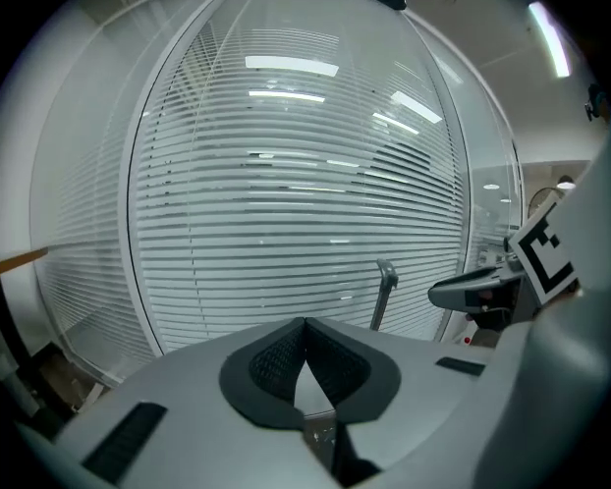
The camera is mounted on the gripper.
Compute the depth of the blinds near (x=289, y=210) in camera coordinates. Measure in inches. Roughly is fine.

11 in.

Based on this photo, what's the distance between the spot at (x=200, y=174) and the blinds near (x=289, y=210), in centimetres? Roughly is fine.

19 cm.

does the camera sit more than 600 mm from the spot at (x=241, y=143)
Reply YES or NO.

NO.

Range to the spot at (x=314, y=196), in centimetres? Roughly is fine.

29 cm.

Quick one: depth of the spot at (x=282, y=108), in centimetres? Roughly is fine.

24 cm.

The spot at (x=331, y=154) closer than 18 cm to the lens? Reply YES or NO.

NO.

